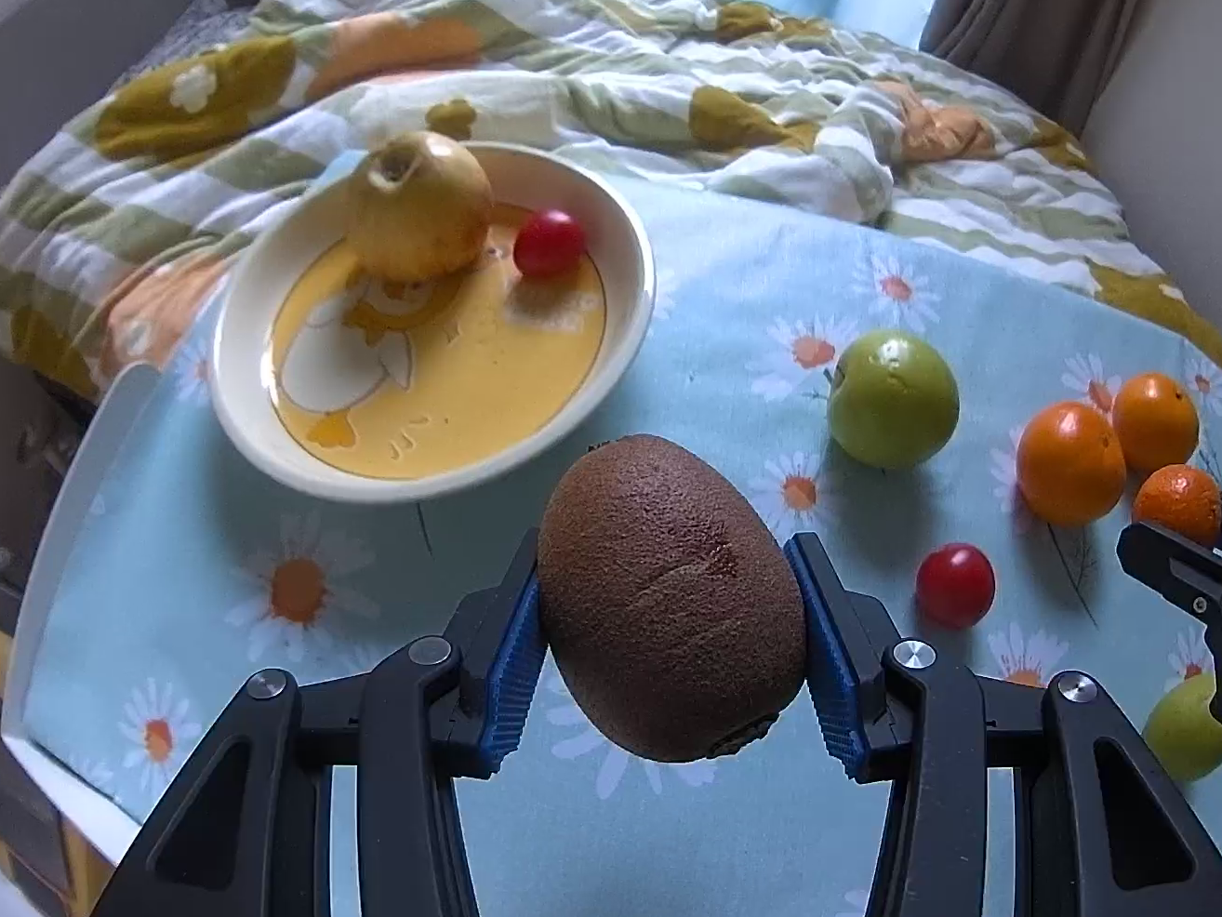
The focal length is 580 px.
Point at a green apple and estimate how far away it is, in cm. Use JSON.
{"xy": [892, 405], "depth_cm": 19.7}
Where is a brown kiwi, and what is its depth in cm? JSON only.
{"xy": [670, 599], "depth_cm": 8.8}
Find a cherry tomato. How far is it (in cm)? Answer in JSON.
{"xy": [954, 578], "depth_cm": 18.2}
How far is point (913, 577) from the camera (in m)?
0.206
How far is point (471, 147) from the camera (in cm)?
26.9
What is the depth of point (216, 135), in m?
0.552
